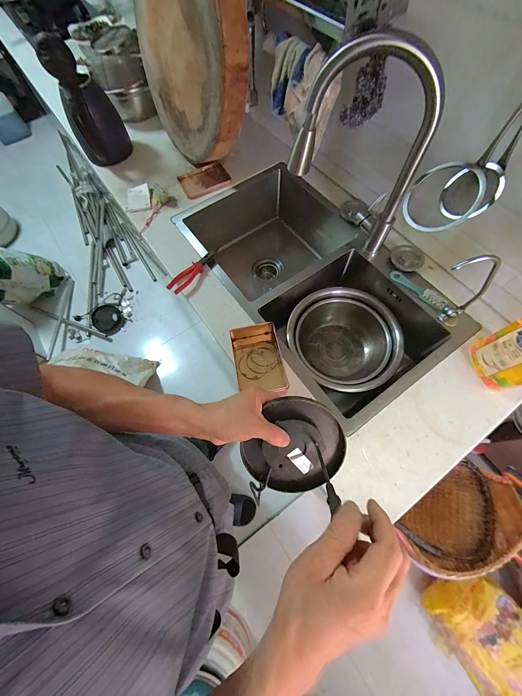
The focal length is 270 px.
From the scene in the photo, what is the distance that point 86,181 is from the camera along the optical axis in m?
1.890

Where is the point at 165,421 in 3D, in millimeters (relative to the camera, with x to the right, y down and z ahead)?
(-130, 100, 372)

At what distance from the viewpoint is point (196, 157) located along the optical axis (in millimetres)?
824

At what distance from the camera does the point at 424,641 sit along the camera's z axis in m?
1.029

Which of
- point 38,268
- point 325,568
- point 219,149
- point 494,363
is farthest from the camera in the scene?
point 38,268

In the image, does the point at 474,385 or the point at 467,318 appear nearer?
the point at 474,385

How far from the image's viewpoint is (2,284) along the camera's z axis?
1.320 m

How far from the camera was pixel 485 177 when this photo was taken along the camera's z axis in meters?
0.505

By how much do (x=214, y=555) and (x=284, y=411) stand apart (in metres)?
0.196

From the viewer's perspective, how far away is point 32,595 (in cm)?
17.5

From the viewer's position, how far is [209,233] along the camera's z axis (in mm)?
947

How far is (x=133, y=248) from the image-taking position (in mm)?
1775

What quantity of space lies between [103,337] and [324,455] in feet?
4.902

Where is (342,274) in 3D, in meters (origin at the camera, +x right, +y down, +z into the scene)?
(0.252, -0.229, 0.854)

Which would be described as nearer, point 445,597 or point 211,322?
point 211,322

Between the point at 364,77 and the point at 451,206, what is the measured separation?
0.966ft

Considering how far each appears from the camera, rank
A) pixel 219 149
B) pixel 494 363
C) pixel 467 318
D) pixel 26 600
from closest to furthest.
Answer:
pixel 26 600, pixel 494 363, pixel 467 318, pixel 219 149

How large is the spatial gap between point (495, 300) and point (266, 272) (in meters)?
0.655

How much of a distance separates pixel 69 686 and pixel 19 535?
0.092 m

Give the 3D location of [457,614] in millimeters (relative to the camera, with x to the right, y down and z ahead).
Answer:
(625, 852, 909)

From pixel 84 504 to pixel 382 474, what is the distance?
506 millimetres

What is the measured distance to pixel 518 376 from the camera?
52.4cm
